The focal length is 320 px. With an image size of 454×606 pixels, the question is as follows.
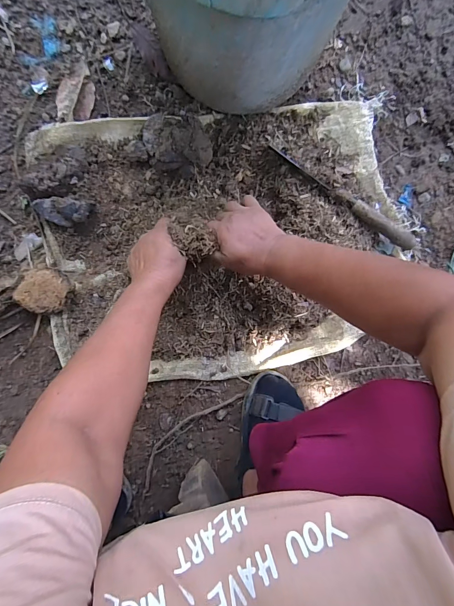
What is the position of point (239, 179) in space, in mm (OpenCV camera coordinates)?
(21, -210, 548)

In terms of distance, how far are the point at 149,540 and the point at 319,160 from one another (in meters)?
0.57

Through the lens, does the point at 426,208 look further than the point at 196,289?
Yes

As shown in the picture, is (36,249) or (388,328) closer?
(388,328)

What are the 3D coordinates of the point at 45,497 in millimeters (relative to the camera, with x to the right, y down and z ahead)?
(-108, 115, 191)

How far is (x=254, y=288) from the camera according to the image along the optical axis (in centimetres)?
51.4

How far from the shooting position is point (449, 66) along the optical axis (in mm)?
571

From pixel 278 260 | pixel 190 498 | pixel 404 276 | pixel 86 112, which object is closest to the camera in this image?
pixel 404 276

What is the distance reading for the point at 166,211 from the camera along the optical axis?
1.665 feet

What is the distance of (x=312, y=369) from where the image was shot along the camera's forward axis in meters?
0.57

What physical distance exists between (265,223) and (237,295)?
14.7cm

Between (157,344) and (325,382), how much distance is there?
0.975 feet

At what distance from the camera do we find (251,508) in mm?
206

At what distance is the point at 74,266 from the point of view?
0.55 meters

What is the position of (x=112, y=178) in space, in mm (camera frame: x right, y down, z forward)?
(-193, -211, 543)

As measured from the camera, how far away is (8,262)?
1.795ft

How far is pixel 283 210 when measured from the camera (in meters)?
0.54

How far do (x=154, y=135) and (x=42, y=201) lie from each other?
201mm

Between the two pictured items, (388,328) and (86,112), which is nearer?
(388,328)

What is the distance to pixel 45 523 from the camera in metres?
0.18

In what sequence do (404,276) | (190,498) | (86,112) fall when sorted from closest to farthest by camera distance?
(404,276), (190,498), (86,112)

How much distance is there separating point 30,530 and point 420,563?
0.19 metres

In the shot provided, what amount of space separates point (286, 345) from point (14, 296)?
45.6 centimetres
